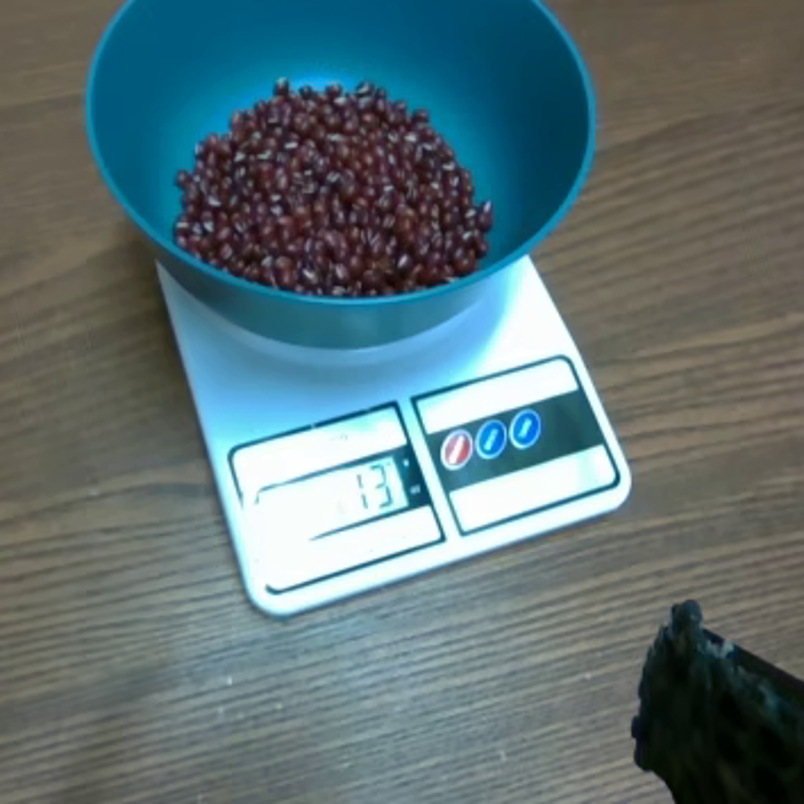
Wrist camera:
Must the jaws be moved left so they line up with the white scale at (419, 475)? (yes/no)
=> No
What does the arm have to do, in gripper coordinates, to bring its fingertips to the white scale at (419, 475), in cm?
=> The TCP reaches the white scale at (419, 475) after a tool-frame translation of 4.2cm right, 7.5cm down and 16.4cm forward.
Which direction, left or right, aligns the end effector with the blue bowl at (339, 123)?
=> To bring the tool in line with the blue bowl, nudge it right.
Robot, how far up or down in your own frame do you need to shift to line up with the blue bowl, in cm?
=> The up/down move of the end effector in its own frame that lines it up with the blue bowl is 3.9cm up.
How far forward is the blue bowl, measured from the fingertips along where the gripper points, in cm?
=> In the gripper's forward direction, the gap from the tips to the blue bowl measures 25.5cm.
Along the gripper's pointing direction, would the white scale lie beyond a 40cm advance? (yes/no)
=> No
